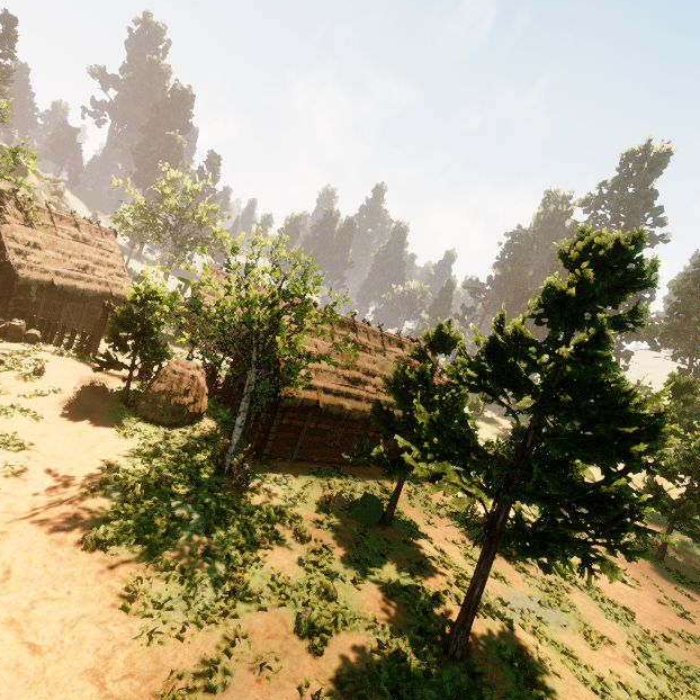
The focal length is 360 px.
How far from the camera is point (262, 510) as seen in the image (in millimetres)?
13431

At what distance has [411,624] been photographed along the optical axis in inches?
400

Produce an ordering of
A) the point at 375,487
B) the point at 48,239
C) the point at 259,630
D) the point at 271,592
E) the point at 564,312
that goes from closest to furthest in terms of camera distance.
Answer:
the point at 564,312
the point at 259,630
the point at 271,592
the point at 375,487
the point at 48,239

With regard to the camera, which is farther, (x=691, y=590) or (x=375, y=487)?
(x=691, y=590)

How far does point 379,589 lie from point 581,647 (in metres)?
7.76

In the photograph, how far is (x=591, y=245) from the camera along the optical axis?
8509 millimetres

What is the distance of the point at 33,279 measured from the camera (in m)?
22.5

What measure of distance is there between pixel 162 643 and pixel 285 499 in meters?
7.22

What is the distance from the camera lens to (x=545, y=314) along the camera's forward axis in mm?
8567

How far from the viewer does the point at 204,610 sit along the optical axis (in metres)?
8.94

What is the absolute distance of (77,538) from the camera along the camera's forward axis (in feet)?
32.5

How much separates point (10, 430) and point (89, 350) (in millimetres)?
10497

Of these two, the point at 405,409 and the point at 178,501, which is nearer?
the point at 178,501

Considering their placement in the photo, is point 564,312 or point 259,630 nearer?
point 564,312

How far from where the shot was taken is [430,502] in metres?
20.2

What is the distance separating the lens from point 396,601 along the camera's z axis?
35.8 feet

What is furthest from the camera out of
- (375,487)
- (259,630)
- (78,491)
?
(375,487)

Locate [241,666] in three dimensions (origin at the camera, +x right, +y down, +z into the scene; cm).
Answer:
(-239, 700, 791)

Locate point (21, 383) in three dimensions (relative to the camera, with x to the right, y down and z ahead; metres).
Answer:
(-15.14, 1.56, 16.74)

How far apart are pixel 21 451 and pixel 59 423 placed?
2867 millimetres

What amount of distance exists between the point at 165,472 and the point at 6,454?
16.2 ft

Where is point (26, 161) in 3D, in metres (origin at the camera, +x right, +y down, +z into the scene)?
(-21.59, -12.56, 24.32)

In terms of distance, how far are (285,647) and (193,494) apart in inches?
250
